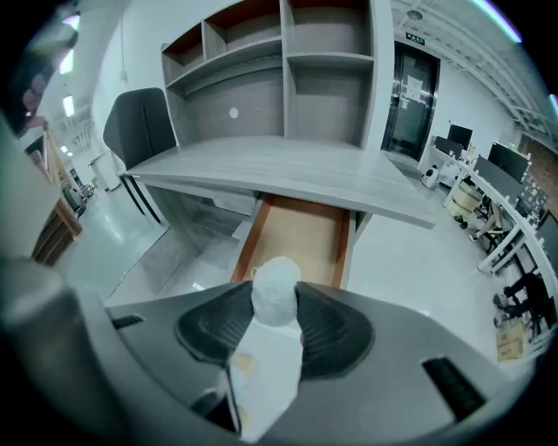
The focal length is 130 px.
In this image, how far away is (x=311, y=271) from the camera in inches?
9.84

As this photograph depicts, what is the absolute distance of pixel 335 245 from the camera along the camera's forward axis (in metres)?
0.26

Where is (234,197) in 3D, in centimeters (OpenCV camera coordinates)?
(-9.5, -5.1, 28.0)

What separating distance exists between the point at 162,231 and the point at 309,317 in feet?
3.36

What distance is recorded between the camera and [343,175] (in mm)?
194

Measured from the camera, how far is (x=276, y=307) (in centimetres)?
10.1

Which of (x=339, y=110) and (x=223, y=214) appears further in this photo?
(x=223, y=214)

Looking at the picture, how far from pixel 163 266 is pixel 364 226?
3.714 feet

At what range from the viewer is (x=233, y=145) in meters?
0.39

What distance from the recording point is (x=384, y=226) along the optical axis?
735 millimetres

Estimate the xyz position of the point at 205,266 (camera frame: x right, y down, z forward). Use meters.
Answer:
(-0.545, 0.349, 0.887)

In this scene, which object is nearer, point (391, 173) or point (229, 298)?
point (229, 298)

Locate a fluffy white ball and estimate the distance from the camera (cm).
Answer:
[275, 283], 10.5 cm

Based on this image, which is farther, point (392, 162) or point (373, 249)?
point (392, 162)

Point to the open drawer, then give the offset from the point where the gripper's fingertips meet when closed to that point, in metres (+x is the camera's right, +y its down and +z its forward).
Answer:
(296, 234), offset (0.049, -0.022, 0.181)

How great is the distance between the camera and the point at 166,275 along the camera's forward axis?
753 millimetres

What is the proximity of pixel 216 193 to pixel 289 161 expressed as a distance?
0.608 feet

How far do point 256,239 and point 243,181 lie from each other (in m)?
0.14

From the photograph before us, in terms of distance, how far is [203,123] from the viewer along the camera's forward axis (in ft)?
1.91
